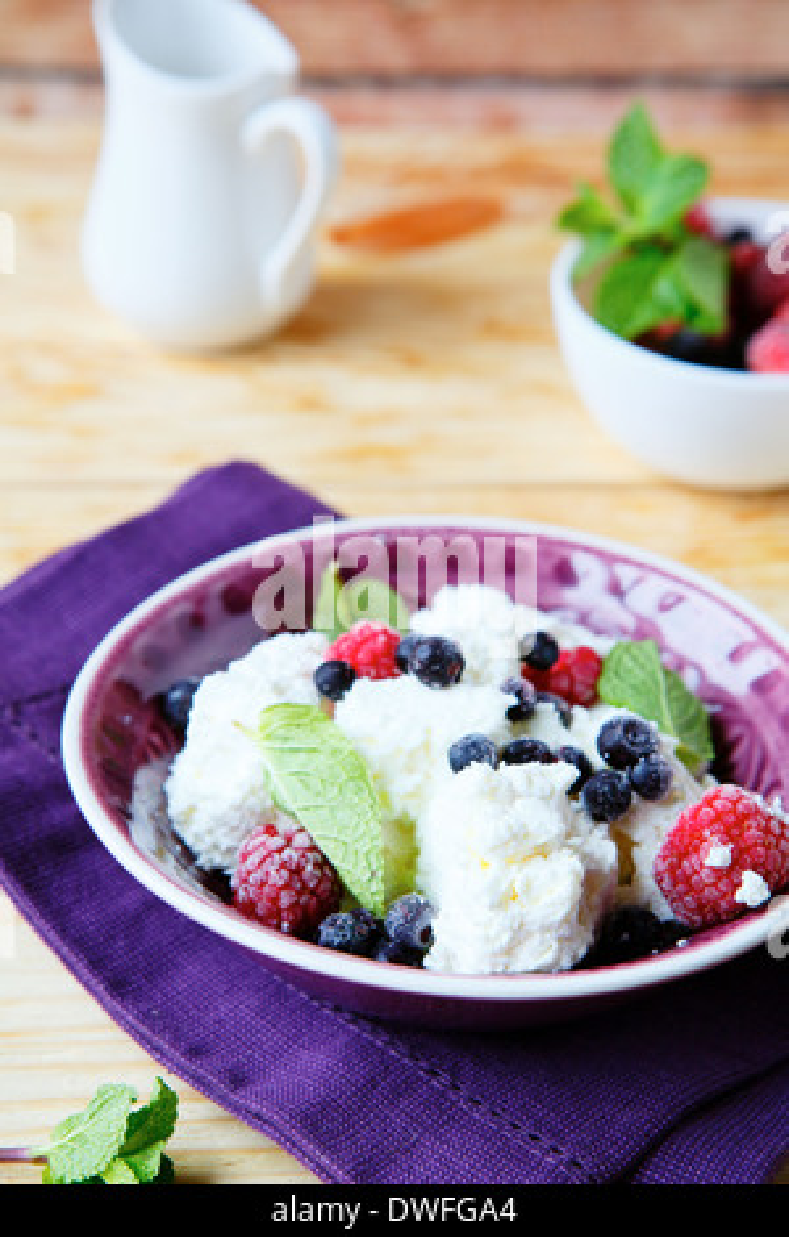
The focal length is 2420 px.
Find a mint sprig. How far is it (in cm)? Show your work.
Pixel: (648, 238)
Endpoints: (624, 117), (666, 322)
Size in pixels = √((666 − 624)² + (322 − 117)²) = 209 px
Actual size ≈ 5.5 cm
Depth = focal length × actual size / size in pixels = 2420 × 5.5 / 209 = 63.7 cm
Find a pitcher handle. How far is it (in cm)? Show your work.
Pixel: (314, 182)
Endpoints: (277, 311), (301, 98)
Size in pixels = √((301 − 277)² + (311 − 98)²) = 214 px
Actual size ≈ 5.9 cm
Depth = focal length × actual size / size in pixels = 2420 × 5.9 / 214 = 66.7 cm
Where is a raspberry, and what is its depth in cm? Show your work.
Pixel: (285, 880)
Endpoints: (251, 835), (316, 925)
Size in pixels = √((316 − 251)² + (925 − 835)²) = 111 px
Actual size ≈ 2.1 cm
Depth = focal length × actual size / size in pixels = 2420 × 2.1 / 111 = 45.8 cm
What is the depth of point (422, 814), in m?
0.464
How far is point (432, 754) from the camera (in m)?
0.467
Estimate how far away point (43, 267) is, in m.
0.734
